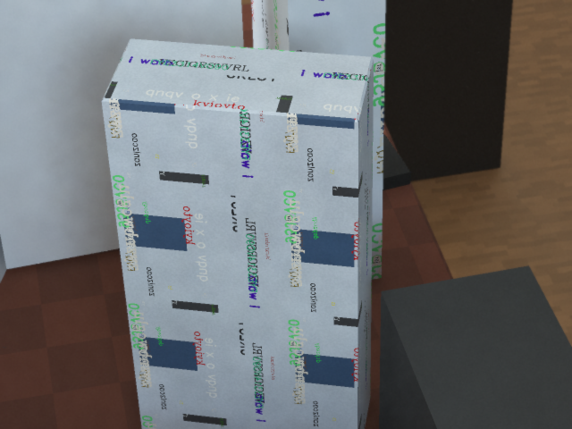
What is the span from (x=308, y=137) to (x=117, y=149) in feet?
0.218

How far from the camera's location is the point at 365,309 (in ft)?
1.927

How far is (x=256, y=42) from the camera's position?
2.326 feet

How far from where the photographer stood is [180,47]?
0.544 m

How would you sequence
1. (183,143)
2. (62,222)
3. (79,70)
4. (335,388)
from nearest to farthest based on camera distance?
(183,143) → (335,388) → (79,70) → (62,222)

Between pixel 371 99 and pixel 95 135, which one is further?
pixel 95 135

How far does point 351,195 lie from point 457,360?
0.223 feet

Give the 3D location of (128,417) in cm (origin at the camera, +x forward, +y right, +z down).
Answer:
(63.8, -6.3, 8.2)

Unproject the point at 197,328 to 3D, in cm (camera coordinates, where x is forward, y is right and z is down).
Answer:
(58.1, -3.3, 4.2)

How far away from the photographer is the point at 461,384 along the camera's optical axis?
53.2 centimetres

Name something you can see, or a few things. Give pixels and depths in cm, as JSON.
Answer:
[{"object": "box", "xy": [245, 233], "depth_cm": 54.8}]

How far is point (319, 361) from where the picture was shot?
581 millimetres

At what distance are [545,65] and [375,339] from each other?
1.866 meters

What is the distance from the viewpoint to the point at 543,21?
257.5 cm

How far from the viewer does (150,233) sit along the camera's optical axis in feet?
1.823

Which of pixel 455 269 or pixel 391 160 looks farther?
pixel 455 269

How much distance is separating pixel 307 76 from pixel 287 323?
96mm

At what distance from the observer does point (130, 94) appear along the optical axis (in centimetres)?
52.3
